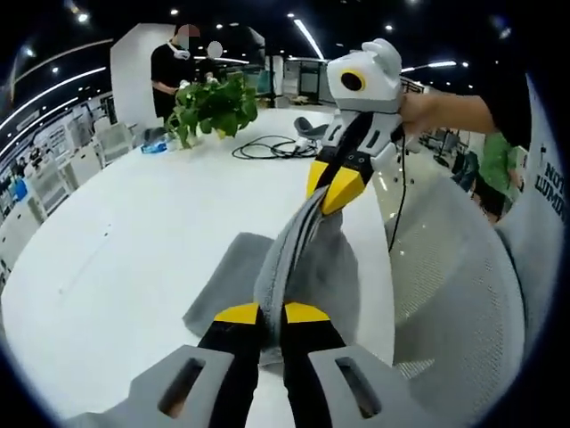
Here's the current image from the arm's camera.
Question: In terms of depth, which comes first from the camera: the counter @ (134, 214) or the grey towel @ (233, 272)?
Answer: the grey towel

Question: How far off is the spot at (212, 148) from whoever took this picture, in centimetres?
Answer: 68.3 cm

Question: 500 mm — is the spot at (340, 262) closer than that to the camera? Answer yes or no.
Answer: yes

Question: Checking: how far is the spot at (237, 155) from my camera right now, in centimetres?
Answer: 61.6 cm

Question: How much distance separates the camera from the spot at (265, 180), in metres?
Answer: 0.481 m

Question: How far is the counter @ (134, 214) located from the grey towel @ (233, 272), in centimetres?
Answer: 31.9 cm

